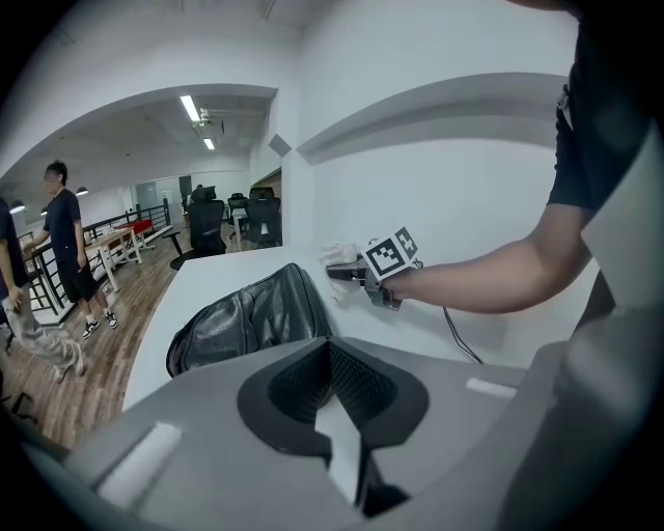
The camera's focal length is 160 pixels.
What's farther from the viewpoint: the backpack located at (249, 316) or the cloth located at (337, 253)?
the cloth
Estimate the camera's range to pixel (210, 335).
0.251 meters
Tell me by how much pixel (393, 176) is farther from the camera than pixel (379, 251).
0.430 meters
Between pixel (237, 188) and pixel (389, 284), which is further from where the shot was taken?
pixel (237, 188)
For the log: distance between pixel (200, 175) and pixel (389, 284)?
6.262 meters
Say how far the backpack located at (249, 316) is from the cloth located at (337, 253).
0.225 meters
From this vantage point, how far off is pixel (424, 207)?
0.591 meters
